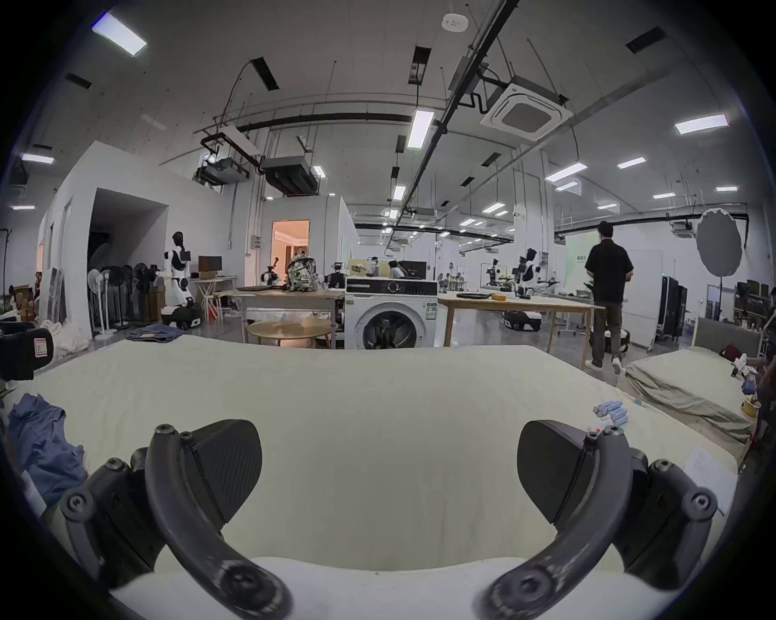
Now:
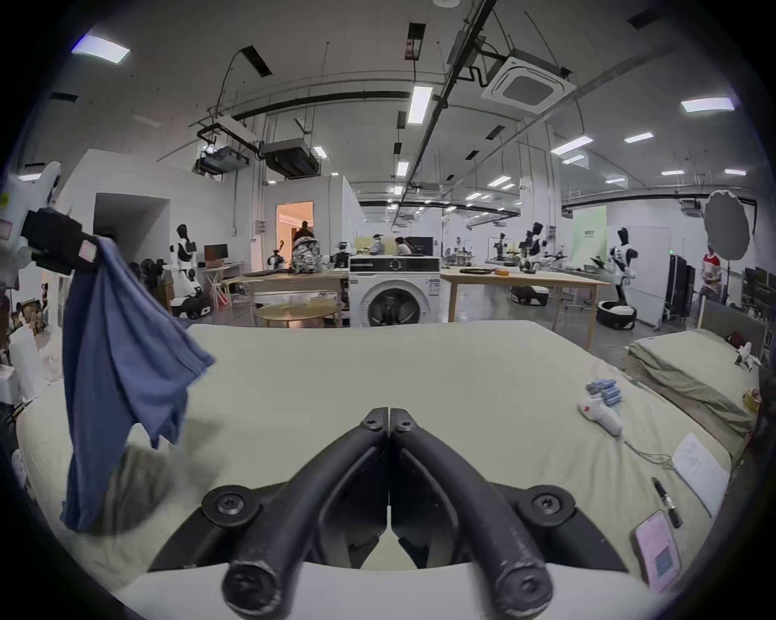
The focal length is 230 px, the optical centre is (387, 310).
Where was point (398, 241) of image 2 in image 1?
[391, 265]
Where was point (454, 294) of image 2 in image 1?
[450, 318]
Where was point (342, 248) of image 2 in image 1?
[337, 269]
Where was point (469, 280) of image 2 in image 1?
[465, 305]
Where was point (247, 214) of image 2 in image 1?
[243, 228]
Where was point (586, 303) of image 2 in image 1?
[578, 328]
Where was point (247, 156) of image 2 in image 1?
[247, 169]
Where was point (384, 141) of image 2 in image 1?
[382, 164]
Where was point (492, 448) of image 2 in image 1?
[507, 476]
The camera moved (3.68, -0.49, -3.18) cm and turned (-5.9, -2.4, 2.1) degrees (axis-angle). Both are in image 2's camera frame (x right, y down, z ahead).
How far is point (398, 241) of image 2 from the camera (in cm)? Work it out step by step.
Same point in image 1: (391, 265)
Lens distortion: small
With the camera's turn undone = (391, 265) rotated by (5.9, 2.4, -2.1) degrees = (399, 239)
Disparity in y = 239 - 241 = -2 px, too small to triangulate
Estimated depth ≈ 634.3 cm
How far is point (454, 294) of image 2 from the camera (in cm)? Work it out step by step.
Same point in image 1: (450, 318)
Lens distortion: small
With the camera's turn undone = (450, 318) rotated by (5.9, 2.4, -2.1) degrees = (460, 292)
Disparity in x = 460 - 454 = 6 px, too small to triangulate
Estimated depth ≈ 155.6 cm
